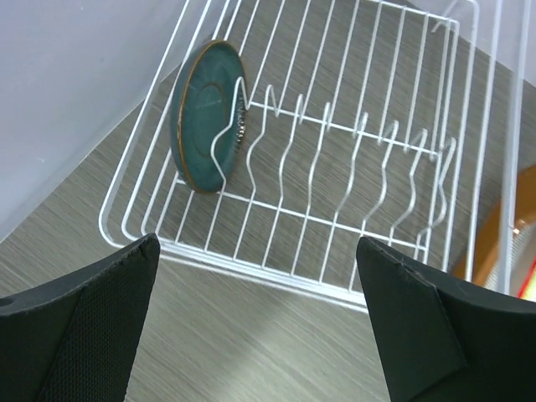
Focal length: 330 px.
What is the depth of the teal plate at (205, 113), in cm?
29.1
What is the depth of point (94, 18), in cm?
28.6
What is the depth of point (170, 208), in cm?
35.1
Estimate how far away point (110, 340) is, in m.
0.10
